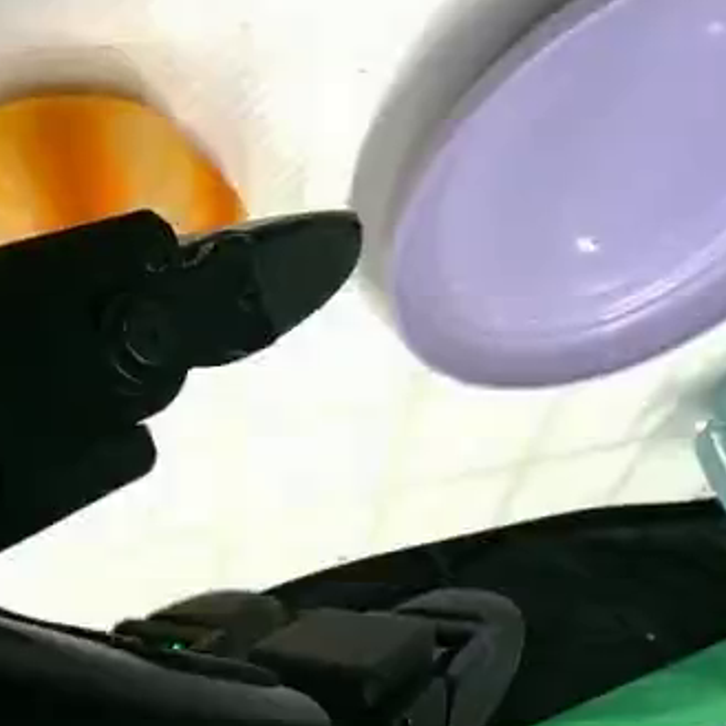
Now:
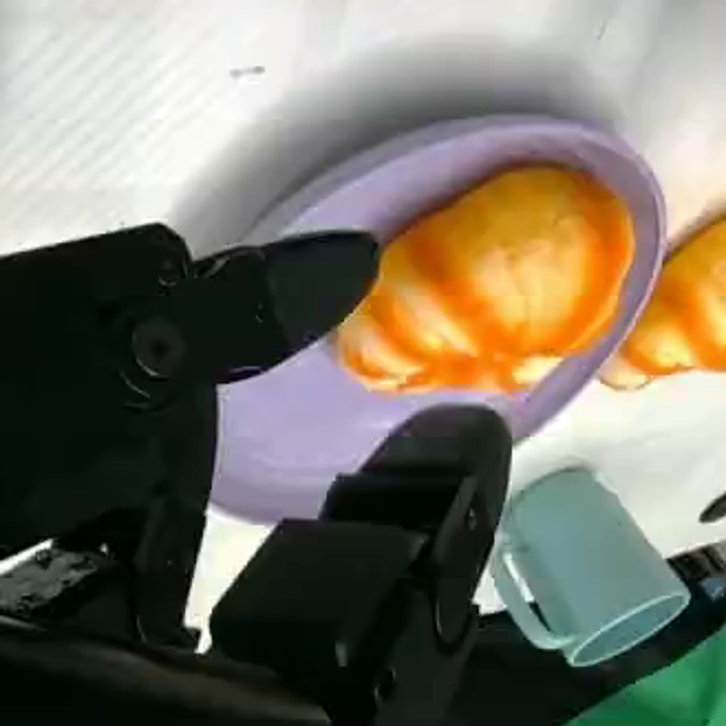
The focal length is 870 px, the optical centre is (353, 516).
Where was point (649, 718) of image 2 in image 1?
out of view
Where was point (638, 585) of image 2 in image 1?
out of view
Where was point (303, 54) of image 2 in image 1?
out of view
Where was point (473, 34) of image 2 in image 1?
out of view
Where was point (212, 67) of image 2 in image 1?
out of view
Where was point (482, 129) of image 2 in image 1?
out of view
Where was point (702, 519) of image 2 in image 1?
out of view
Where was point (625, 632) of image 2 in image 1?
out of view
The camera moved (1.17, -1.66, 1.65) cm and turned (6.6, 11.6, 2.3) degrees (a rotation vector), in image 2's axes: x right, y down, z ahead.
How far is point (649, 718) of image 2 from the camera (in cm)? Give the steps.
In image 1: out of view, so can't triangulate
Depth ≈ 106.1 cm
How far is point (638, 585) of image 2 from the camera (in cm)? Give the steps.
In image 1: out of view, so can't triangulate
Depth ≈ 45.8 cm
